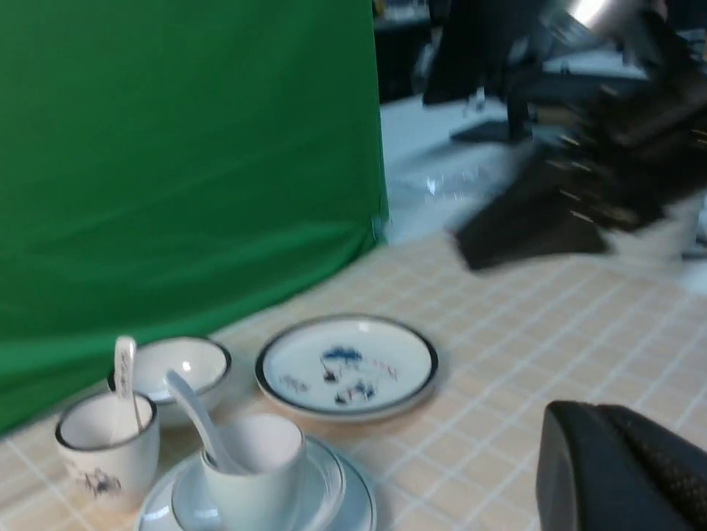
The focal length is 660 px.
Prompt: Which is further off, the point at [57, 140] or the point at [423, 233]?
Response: The point at [423, 233].

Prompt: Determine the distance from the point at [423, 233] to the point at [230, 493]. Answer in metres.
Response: About 0.688 metres.

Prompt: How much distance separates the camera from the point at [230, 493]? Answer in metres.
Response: About 0.440 metres.

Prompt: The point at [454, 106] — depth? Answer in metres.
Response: About 1.997 metres.

